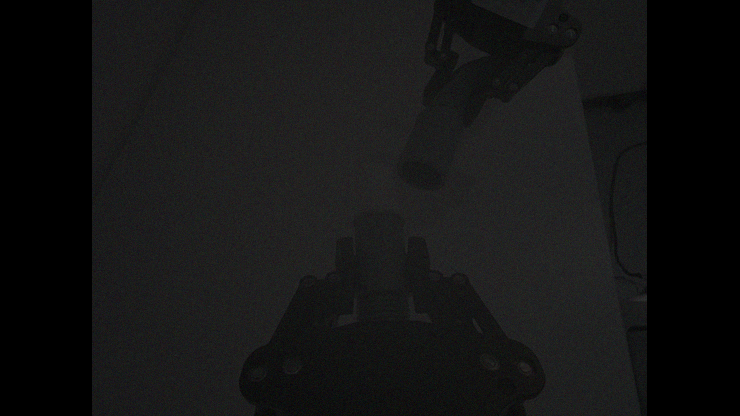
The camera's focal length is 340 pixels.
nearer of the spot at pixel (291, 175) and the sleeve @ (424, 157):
The sleeve @ (424, 157)
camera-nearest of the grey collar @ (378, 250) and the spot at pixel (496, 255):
The grey collar @ (378, 250)
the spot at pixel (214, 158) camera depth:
37 centimeters
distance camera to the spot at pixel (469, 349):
11 centimeters
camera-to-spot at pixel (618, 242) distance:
96 centimeters
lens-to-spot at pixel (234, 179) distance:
35 centimeters
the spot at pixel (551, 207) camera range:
28 centimeters
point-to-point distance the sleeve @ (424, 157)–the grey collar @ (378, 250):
5 centimeters
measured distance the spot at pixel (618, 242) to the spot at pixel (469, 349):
109 centimeters
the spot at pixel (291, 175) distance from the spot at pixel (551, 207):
24 centimeters
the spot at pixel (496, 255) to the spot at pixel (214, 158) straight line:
30 centimeters
